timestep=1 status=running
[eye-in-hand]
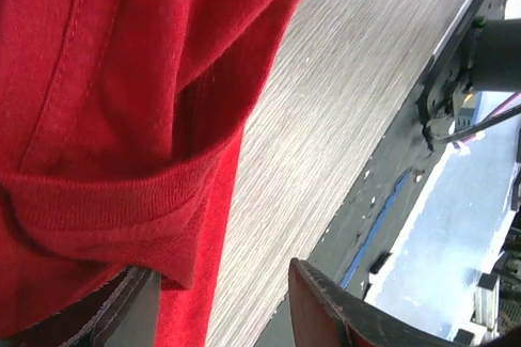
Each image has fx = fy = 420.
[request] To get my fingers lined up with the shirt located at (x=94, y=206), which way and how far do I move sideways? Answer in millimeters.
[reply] left by 31 mm
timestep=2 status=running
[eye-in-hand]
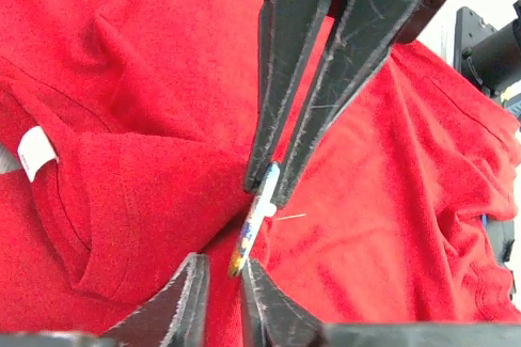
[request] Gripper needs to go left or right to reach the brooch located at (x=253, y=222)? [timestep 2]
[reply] right
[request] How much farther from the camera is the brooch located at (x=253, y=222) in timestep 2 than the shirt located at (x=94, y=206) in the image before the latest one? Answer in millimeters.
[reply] 32 mm
